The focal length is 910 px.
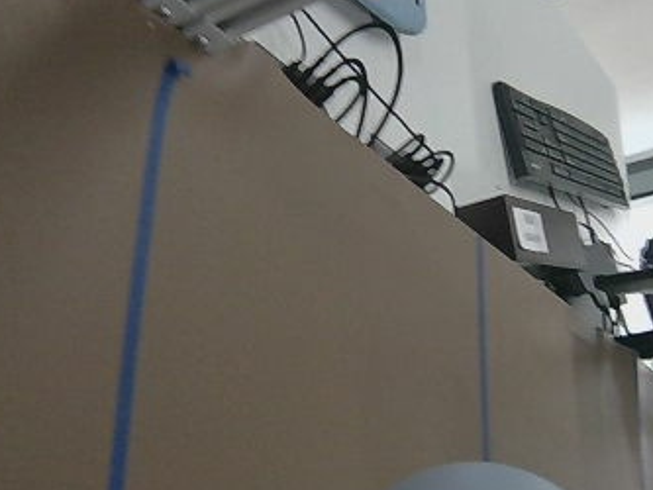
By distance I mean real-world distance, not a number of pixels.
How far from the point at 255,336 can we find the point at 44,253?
0.164 m

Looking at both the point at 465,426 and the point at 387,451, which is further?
the point at 465,426

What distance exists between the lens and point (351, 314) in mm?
695

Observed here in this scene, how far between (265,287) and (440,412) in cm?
24.2

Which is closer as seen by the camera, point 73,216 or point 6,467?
point 6,467

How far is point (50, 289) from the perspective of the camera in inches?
18.65

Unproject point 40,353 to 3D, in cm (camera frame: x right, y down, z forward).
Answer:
(-14.0, 5.3, 46.1)

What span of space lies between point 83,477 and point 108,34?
251 millimetres

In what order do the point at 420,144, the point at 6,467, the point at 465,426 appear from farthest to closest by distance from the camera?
1. the point at 420,144
2. the point at 465,426
3. the point at 6,467

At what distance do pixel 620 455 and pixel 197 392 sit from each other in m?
0.747

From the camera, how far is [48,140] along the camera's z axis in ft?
1.617

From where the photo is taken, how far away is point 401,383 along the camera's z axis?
0.734 metres

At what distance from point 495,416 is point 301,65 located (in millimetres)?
383

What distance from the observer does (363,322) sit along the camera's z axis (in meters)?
0.706

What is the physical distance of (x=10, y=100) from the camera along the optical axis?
1.568 ft

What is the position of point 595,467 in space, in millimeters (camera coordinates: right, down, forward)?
(314, 261, 1041)

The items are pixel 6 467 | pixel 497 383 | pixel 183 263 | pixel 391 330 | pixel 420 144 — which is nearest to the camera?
pixel 6 467

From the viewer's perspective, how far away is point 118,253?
20.30 inches

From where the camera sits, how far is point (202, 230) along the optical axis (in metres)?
0.577

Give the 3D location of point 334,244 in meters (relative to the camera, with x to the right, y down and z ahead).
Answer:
(0.006, -0.001, 0.694)

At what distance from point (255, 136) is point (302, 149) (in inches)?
2.17

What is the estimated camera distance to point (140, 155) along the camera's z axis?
1.789ft
